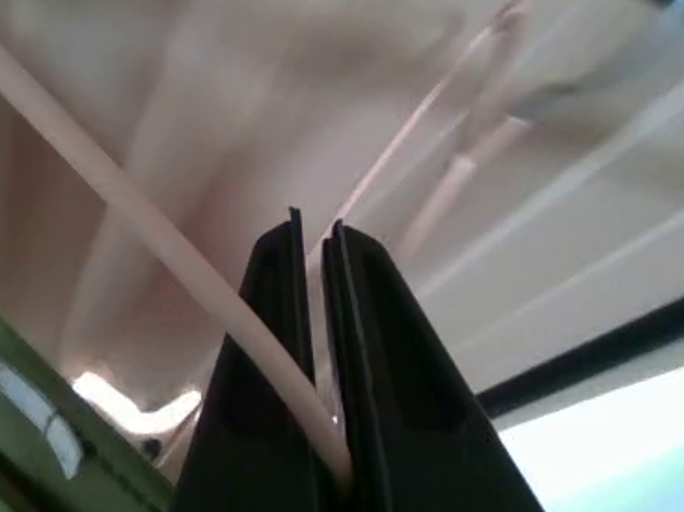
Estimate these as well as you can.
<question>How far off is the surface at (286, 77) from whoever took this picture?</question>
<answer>About 17.2 inches.</answer>
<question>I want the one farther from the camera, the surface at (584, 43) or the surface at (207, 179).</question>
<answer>The surface at (207, 179).</answer>
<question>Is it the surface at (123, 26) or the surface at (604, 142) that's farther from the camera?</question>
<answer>The surface at (604, 142).</answer>
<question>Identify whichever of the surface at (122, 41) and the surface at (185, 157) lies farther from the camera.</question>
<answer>The surface at (185, 157).</answer>
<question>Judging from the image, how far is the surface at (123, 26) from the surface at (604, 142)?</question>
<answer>About 16.2 inches.</answer>
